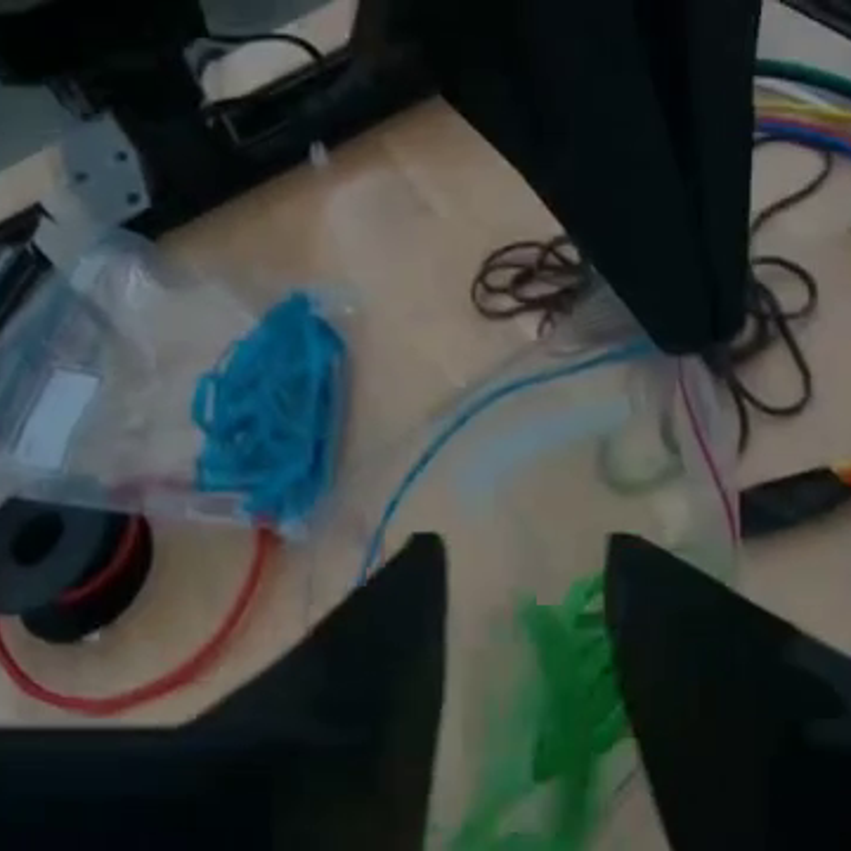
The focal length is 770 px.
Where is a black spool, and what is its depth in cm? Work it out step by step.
Location: (60, 559)
Endpoints: (47, 641), (67, 505)
Size in the image = √((67 − 47)² + (641 − 505)²) = 137 px
Physical size ≈ 6.0 cm
Depth = focal length × physical size ÷ size in the image = 770 × 6.0 ÷ 137 = 33.7 cm
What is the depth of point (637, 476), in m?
0.303
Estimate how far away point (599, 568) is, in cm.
28.6
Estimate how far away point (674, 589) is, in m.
0.086
